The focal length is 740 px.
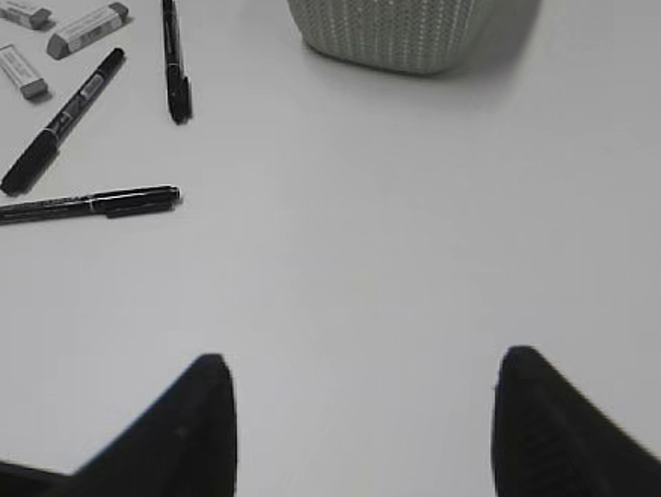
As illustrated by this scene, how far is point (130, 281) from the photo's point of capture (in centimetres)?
41.2

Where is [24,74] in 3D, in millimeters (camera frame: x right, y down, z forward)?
(-202, -115, 509)

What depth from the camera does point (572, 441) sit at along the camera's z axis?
0.290 feet

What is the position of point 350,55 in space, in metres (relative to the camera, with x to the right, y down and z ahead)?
(0.014, -0.133, 0.512)

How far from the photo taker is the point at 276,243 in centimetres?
42.4

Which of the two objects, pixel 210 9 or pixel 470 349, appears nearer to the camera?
pixel 470 349

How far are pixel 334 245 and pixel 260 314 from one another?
60 millimetres

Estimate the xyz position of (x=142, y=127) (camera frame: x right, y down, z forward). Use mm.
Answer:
(-121, -78, 488)

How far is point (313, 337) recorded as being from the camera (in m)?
0.38

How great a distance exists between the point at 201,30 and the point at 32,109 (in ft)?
0.43

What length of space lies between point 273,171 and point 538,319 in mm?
183

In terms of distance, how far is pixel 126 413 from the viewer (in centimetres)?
36.4

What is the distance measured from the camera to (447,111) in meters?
0.49

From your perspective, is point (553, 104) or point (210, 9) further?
point (210, 9)

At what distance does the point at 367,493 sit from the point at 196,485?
251 millimetres

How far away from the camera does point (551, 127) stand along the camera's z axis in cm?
47.5

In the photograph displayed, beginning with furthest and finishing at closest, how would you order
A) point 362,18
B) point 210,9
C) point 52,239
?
point 210,9
point 362,18
point 52,239

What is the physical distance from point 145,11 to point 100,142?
0.14m

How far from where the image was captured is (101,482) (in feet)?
0.27

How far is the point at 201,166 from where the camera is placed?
1.522ft

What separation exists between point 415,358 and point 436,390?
2.0 cm

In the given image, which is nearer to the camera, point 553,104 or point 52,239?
point 52,239

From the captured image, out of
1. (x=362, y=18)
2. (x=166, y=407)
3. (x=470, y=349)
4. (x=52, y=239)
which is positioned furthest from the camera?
(x=362, y=18)
